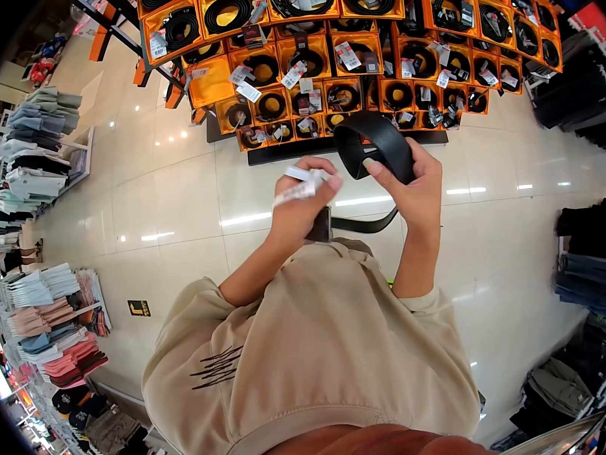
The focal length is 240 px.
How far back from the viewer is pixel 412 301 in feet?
1.186

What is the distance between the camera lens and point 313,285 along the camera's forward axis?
16.26 inches

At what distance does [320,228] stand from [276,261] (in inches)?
3.36

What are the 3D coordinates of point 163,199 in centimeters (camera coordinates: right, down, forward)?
(-112.6, -22.8, 163.5)

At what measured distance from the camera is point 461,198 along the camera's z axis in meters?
1.473

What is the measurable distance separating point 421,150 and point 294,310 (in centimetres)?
26.1

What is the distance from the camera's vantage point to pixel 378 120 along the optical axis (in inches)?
9.11

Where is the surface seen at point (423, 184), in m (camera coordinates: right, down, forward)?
(0.137, -0.051, 0.240)

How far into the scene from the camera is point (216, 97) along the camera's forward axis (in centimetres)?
65.8

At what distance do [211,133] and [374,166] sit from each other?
1.593 meters

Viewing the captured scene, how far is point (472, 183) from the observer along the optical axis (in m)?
1.408

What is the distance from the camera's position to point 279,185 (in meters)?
0.287

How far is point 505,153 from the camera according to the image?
1.298 m

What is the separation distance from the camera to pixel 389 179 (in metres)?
0.244

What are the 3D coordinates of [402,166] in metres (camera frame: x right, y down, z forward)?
(0.111, -0.069, 0.240)
